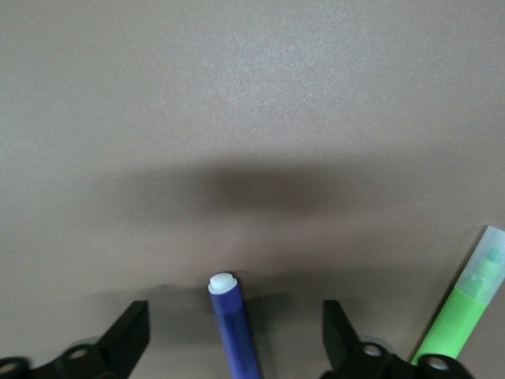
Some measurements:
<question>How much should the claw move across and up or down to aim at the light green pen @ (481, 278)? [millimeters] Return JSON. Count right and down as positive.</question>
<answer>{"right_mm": 118, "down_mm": -23}</answer>
